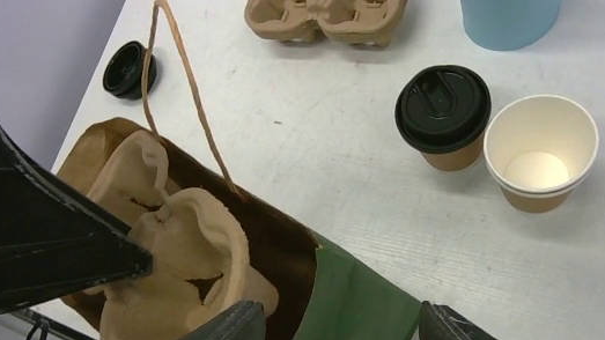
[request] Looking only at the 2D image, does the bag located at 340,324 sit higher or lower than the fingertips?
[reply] In the 2D image, the bag located at 340,324 appears lower than the fingertips.
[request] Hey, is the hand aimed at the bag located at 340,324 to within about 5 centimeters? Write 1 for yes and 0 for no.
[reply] 0
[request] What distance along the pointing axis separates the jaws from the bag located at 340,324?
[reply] 5.1 centimeters more.
